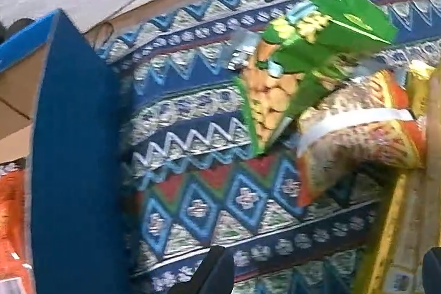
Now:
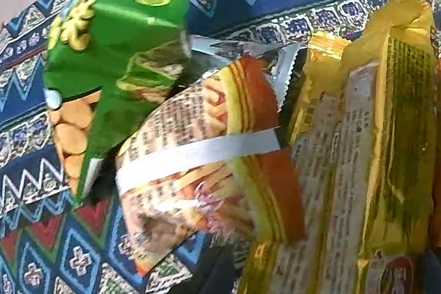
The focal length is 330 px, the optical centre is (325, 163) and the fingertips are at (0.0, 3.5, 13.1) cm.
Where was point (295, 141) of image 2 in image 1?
[418, 117]
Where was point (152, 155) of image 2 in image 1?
[348, 112]
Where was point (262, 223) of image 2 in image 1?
[410, 154]
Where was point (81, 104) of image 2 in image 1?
[291, 78]
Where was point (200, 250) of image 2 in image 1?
[347, 190]
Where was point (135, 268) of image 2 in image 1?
[296, 203]
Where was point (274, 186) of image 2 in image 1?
[412, 138]
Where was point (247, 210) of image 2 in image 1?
[403, 146]
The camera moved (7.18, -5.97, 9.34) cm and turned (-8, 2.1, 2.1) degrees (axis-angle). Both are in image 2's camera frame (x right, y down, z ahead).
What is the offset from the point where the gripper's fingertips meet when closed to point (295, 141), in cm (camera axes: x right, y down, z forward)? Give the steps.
In image 1: (418, 117)
Lens distortion: small
Without the rotation = (418, 117) rotated by (8, -2.1, -2.1) degrees = (405, 66)
Parallax in x = 405 - 295 = 110 px
Pixels from centre = 405 - 325 = 80 px
Depth = (focal length × move right - pixels from centre × move ahead) / parallax = (330 × 7.18 - 80 × 9.34) / 110 = (2369.4 - 747.2) / 110 = 1622.2 / 110 = 14.7 cm
Right of the camera = (x - centre x) × depth / focal length = (295 - 325) × 14.7 / 330 = -1.3 cm
Down from the camera = (y - centre y) × depth / focal length = (141 - 163) × 14.7 / 330 = -1.0 cm
From the fingertips = (right, down, depth) - fingertips = (-1.3, -1.0, 14.7) - (0.0, 3.5, 13.1) = (-1.3, -4.5, 1.6) cm
Would the fingertips close on that exact spot? no
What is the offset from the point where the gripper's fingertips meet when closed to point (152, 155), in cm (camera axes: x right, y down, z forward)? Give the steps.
In image 1: (348, 112)
Lens distortion: too large to triangulate
Depth by eye ≈ 11.5 cm
Right of the camera ≈ -6.7 cm
Down from the camera ≈ -0.3 cm
From the fingertips = (right, down, depth) - fingertips = (-6.7, -0.3, 11.5) - (0.0, 3.5, 13.1) = (-6.7, -3.8, -1.6) cm
Would the fingertips close on that exact spot? no
